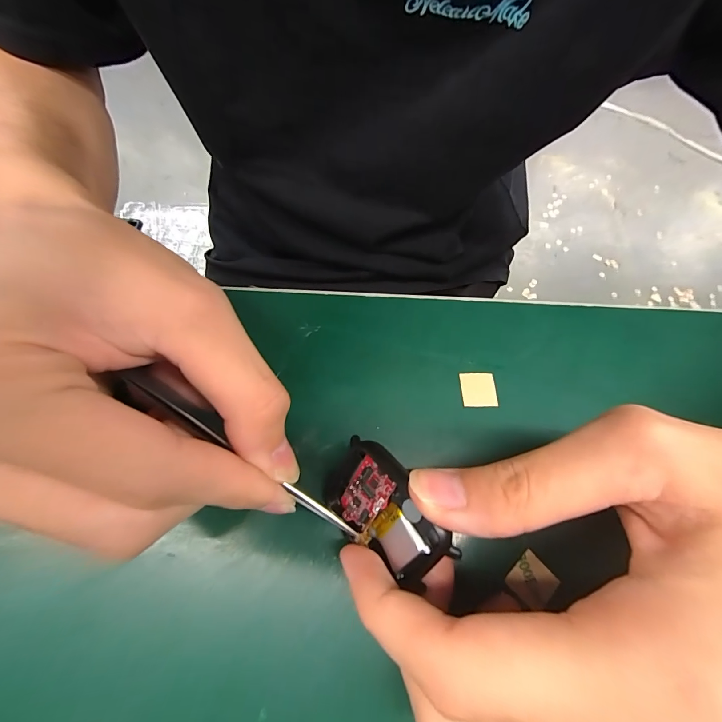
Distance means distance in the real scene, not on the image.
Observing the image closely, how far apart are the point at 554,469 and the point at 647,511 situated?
0.084 ft

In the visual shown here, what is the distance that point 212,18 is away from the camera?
0.723 feet

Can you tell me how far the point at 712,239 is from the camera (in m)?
1.204

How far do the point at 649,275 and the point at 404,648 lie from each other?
1.412m

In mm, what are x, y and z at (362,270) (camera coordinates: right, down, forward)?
(1, -96, 379)

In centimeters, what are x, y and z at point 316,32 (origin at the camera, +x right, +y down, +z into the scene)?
(-2.8, -20.7, 22.5)

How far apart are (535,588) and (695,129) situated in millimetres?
1710

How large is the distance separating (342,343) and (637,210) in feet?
4.978

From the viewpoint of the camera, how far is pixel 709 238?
1212mm

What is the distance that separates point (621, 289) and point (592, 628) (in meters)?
1.300

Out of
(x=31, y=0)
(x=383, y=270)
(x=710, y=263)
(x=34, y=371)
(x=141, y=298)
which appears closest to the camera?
(x=34, y=371)

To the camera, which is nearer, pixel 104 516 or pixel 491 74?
pixel 104 516

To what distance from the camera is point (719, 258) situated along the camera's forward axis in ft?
3.867

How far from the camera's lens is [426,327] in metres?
0.168

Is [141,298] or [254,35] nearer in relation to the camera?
[141,298]

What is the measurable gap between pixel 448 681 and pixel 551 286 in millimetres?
1247

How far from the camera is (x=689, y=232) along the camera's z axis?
1.219 metres

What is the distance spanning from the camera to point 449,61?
220mm

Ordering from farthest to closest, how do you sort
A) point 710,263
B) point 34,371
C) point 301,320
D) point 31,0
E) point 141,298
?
point 710,263 > point 31,0 > point 301,320 > point 141,298 > point 34,371

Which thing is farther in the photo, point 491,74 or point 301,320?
point 491,74

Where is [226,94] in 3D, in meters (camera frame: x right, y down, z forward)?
(-0.100, -0.197, 0.264)

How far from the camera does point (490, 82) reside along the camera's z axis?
221mm

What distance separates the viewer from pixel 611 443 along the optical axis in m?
0.096
